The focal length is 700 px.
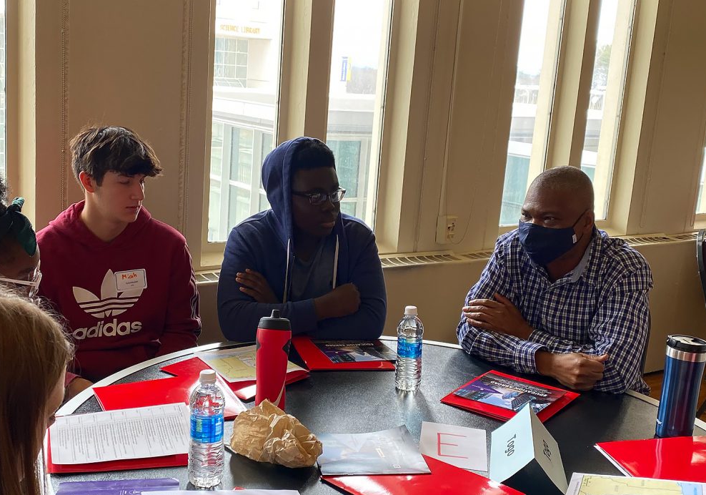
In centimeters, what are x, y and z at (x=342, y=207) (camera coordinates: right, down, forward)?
(-5, -19, 325)

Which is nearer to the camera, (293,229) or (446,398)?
(446,398)

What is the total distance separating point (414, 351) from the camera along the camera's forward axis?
1733 mm

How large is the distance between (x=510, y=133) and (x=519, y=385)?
207 cm

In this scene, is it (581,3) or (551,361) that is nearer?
(551,361)

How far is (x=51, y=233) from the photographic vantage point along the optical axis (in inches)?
83.5

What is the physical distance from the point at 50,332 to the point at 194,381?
0.81 m

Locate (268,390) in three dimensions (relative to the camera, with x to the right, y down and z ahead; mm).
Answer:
(-176, 297, 1440)

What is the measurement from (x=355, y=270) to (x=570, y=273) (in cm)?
67

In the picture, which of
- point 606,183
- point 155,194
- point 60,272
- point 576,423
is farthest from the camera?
point 606,183

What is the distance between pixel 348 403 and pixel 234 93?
5.37 feet

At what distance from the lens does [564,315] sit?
2.10m

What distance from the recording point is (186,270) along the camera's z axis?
7.60 feet

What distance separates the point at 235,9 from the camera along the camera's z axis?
2719mm

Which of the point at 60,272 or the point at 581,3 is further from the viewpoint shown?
the point at 581,3

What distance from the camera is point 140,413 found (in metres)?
1.44

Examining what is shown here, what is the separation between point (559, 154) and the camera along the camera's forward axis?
379 centimetres

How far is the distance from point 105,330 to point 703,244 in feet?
8.44

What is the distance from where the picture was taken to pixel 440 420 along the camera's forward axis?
1.53 metres

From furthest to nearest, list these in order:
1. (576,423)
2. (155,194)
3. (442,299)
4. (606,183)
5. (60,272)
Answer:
(606,183) → (442,299) → (155,194) → (60,272) → (576,423)

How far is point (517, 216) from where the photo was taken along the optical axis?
3820 mm

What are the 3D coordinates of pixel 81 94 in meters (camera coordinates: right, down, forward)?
(-0.90, -0.51, 2.31)

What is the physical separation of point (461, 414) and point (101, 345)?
1.18 m
